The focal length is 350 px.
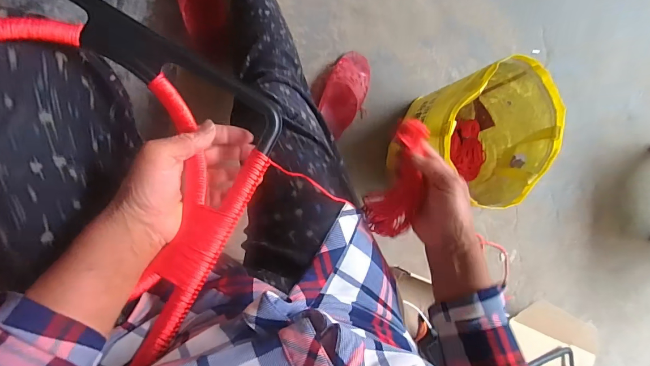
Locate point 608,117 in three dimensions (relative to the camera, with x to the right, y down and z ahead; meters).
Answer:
(0.743, -0.171, 0.910)

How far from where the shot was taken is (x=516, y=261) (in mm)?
850

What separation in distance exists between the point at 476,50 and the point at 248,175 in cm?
75.4

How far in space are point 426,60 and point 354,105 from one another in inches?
9.07

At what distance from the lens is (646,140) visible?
3.033ft

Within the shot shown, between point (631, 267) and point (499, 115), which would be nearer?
point (499, 115)

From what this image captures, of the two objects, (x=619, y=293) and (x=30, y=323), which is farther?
(x=619, y=293)

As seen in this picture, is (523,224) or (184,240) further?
(523,224)

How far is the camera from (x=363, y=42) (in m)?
0.817

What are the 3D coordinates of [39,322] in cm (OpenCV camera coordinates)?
(-21.4, 10.4, 26.0)

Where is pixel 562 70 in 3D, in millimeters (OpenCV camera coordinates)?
(647, -306, 947)

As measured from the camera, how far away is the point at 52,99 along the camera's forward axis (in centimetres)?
31.4

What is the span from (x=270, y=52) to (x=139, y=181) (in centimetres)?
38.7

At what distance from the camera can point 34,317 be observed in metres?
0.261

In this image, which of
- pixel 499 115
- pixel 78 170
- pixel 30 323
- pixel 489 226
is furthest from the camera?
pixel 489 226

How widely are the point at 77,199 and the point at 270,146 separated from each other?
184 mm

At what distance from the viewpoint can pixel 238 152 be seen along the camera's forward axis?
38.7 centimetres

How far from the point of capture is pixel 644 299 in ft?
3.028

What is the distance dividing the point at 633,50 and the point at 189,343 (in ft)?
3.786

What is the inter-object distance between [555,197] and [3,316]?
1.038 meters

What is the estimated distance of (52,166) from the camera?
1.012ft

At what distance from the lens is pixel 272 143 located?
0.362 metres

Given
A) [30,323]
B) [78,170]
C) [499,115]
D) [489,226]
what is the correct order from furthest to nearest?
[489,226], [499,115], [78,170], [30,323]
